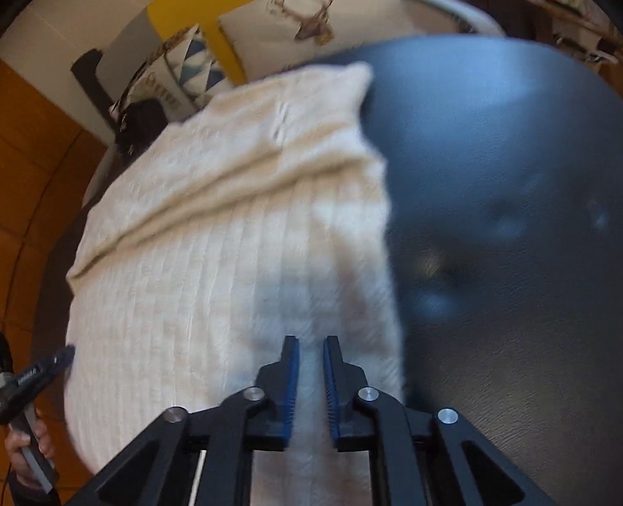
Between the spot at pixel (403,151) and the spot at pixel (133,302), the one closer to the camera is the spot at pixel (403,151).
The distance from the camera to the spot at pixel (313,84) is 21.4 centimeters.
The spot at pixel (192,218) is at a depth of 20.3 centimeters.
Measured in 3D, the distance from the spot at pixel (133,302) to the spot at pixel (303,346) is 16.7 centimeters.
From the lens, the spot at pixel (295,352) is about 10.5 centimeters away.
The range from the camera to the spot at pixel (307,491) is 8.5 centimeters.
The spot at pixel (303,346) lies at roughly 12.2 centimeters from the camera.
